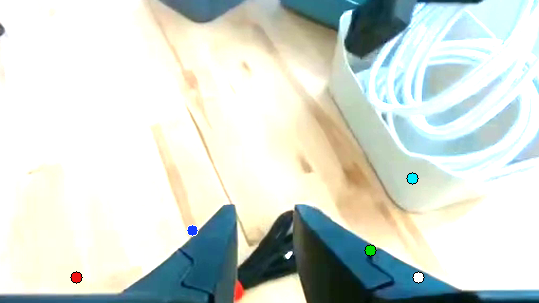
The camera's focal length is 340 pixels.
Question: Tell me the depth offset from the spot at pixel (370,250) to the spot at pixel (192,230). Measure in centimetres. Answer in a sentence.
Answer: Along the optical axis, the spot at pixel (192,230) is offset behind the spot at pixel (370,250) by 21.0 cm.

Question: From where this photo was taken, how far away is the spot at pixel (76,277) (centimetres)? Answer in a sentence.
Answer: The range from the camera to the spot at pixel (76,277) is 25.5 cm.

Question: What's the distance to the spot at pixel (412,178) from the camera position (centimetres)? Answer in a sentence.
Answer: Along the camera's viewing axis, the spot at pixel (412,178) is 29.6 cm out.

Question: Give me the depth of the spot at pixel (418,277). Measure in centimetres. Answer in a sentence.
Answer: The camera sees the spot at pixel (418,277) at a depth of 6.6 cm.

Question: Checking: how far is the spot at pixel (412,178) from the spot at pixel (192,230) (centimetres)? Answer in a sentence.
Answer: A straight line from the spot at pixel (412,178) to the spot at pixel (192,230) would be 18.9 cm long.

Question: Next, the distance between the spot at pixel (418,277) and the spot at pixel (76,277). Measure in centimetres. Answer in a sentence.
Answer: Between the spot at pixel (418,277) and the spot at pixel (76,277), the distance is 27.2 cm.

